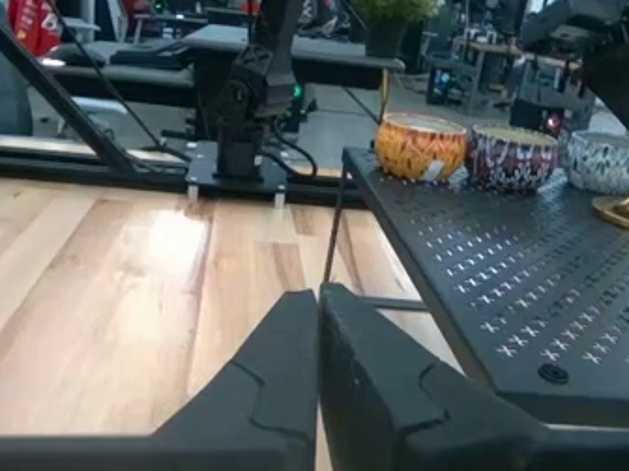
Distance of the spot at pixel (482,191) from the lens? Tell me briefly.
I'd estimate 42.1 cm.
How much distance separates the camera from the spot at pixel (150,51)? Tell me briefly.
Roughly 135.7 cm.
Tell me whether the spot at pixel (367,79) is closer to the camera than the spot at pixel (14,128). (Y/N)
N
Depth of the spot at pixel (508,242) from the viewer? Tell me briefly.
Looks like 33.3 cm.
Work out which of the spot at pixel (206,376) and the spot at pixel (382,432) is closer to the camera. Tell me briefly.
Going with the spot at pixel (382,432).
